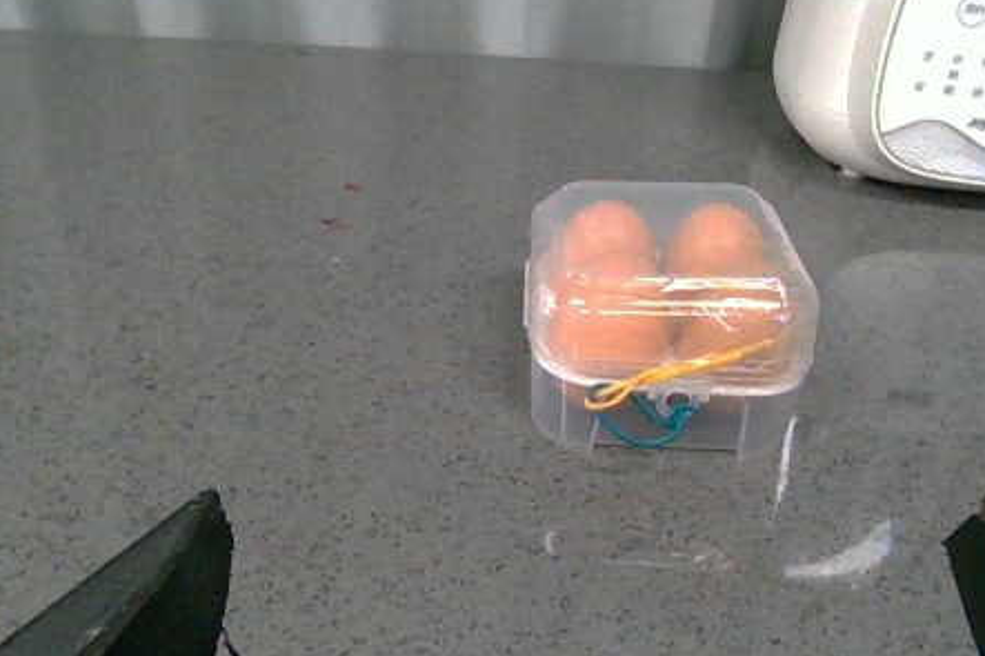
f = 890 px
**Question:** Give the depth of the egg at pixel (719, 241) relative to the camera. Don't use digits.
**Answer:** Thirty-three centimetres.

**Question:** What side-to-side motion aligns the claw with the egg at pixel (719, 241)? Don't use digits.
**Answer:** Seven centimetres to the right.

